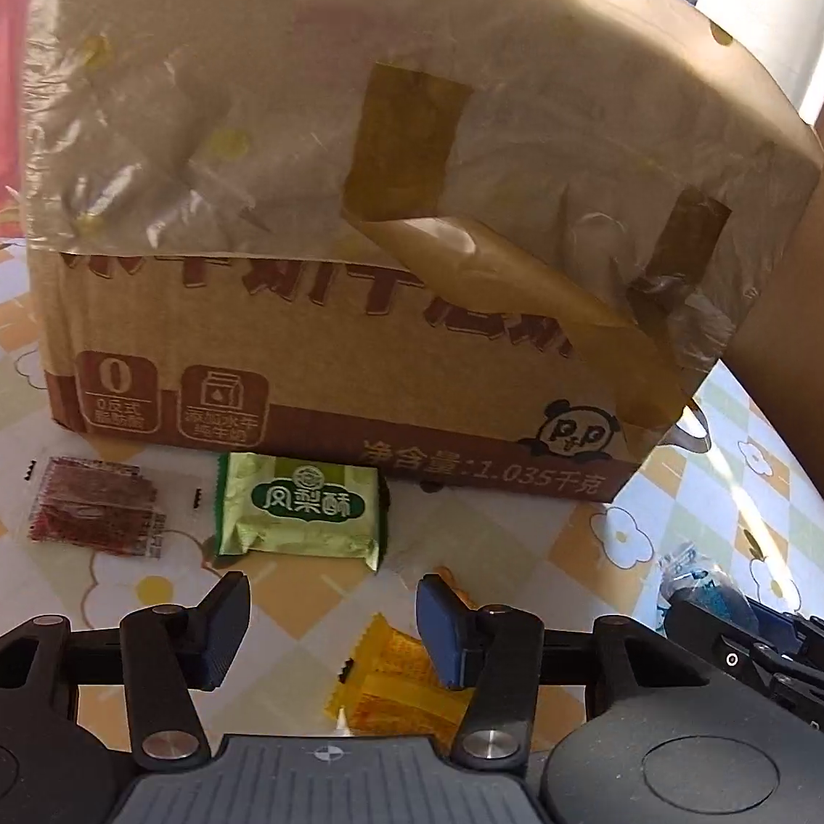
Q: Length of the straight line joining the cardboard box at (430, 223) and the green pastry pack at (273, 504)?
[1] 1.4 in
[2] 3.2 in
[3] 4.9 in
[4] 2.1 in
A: [3]
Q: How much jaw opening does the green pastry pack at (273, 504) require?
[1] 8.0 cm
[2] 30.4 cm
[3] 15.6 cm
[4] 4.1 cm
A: [4]
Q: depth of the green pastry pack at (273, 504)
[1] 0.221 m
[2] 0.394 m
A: [1]
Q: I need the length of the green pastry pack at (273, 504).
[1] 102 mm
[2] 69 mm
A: [2]
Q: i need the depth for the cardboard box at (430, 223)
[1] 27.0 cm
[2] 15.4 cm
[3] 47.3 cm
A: [2]
